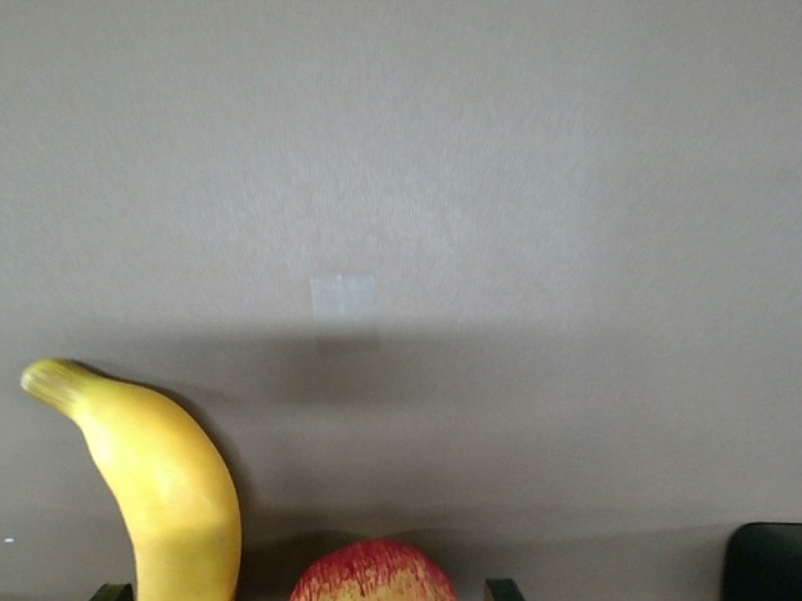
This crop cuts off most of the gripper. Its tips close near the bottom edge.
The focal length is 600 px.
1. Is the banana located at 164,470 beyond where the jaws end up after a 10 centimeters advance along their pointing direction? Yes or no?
No.
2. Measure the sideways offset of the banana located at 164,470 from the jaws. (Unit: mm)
Left: 54 millimeters.
